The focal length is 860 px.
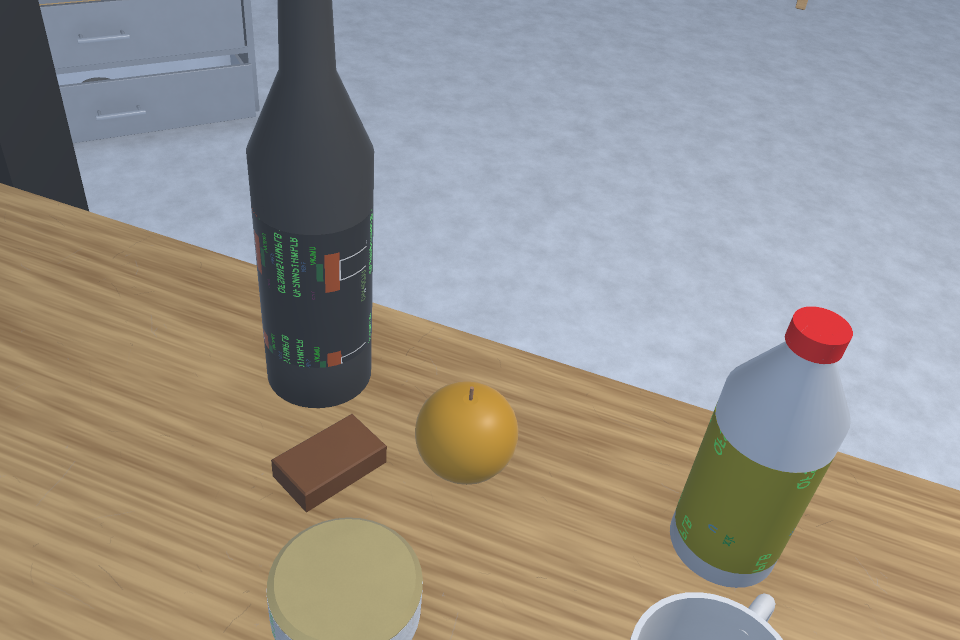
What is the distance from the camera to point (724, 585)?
0.529 m

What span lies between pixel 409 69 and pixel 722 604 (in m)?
2.280

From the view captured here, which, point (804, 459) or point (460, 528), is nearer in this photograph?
point (804, 459)

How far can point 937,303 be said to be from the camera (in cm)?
185.9

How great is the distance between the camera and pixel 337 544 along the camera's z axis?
0.486 m

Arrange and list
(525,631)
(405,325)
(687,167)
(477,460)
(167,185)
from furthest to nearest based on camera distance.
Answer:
1. (687,167)
2. (167,185)
3. (405,325)
4. (477,460)
5. (525,631)

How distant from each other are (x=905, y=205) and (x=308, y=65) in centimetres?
206.8

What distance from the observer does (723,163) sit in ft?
7.369

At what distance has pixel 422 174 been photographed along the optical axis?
2.066 meters

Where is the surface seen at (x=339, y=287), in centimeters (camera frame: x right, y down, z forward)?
(-8.9, -2.1, 54.6)

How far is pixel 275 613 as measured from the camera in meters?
0.453

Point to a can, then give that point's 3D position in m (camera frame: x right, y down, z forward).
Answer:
[345, 584], at (-0.073, 0.144, 0.467)

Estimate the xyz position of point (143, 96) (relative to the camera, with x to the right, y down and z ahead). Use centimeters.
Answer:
(-78.5, -52.2, 200.1)

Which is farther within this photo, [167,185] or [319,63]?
[167,185]

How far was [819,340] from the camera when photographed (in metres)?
0.426

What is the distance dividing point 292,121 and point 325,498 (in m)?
0.235

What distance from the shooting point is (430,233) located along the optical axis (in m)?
1.882

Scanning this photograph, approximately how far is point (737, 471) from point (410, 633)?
201 millimetres
